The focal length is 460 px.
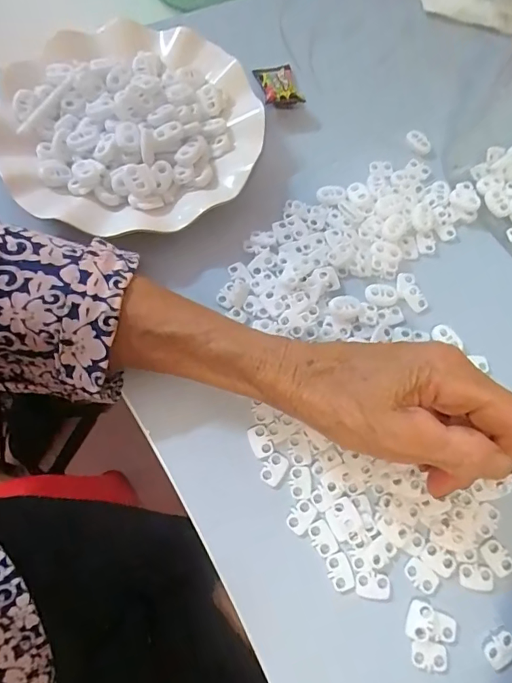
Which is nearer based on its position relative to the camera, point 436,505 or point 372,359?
point 372,359

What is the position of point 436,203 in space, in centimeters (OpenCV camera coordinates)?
(13.3, -10.2, 34.2)

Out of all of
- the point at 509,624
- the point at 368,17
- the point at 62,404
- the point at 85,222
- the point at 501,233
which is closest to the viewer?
the point at 509,624

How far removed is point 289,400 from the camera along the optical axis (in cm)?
23.1

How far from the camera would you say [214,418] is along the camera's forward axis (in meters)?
0.278

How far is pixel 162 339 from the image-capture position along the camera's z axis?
24.6 cm

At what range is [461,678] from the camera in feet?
0.767

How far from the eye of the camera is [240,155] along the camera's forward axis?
331 millimetres

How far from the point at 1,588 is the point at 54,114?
34.1cm

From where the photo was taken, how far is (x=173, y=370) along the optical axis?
259 mm

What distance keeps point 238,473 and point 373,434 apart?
0.303 ft

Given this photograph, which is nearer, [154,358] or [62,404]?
[154,358]

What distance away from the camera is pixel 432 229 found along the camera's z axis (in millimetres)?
335

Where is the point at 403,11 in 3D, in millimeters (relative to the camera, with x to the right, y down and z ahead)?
(135, -301, 423)

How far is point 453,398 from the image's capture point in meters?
0.214

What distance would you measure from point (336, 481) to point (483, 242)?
205mm

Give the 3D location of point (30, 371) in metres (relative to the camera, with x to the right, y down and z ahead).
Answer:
(-0.135, 0.018, 0.278)

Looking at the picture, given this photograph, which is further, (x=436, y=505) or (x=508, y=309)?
(x=508, y=309)

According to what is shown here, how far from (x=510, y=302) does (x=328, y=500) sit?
0.617 ft

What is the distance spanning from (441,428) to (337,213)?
7.31 inches

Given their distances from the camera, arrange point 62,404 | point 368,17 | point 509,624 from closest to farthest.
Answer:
point 509,624 → point 368,17 → point 62,404

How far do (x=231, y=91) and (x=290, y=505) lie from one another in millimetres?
293

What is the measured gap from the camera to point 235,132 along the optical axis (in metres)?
0.340
